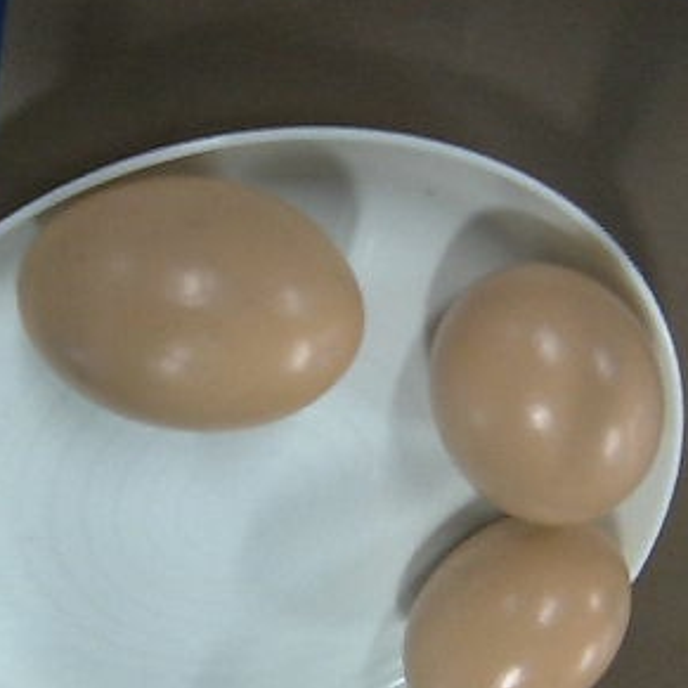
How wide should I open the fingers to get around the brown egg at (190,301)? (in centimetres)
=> roughly 5.8 centimetres
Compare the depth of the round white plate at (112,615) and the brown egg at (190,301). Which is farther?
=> the round white plate
